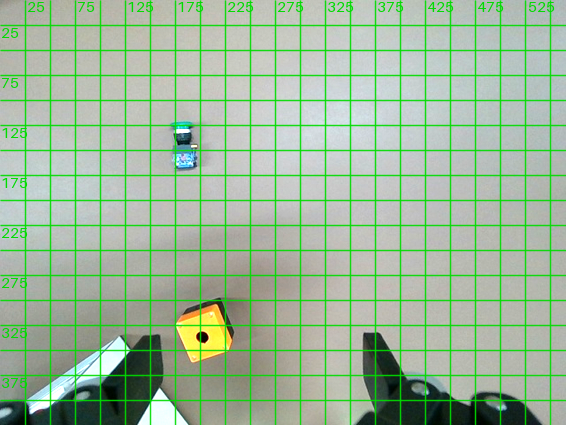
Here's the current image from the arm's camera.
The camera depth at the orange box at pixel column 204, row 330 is 59.6 centimeters.
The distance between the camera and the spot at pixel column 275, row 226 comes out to 62.9 centimeters.
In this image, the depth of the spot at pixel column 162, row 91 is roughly 59.6 centimeters.
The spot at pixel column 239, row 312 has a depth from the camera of 65.4 centimeters.
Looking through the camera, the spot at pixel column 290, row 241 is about 63.3 centimeters away.
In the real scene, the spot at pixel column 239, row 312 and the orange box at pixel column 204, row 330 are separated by 8.0 centimeters, point to point.
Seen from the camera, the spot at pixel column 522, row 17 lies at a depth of 57.1 centimeters.
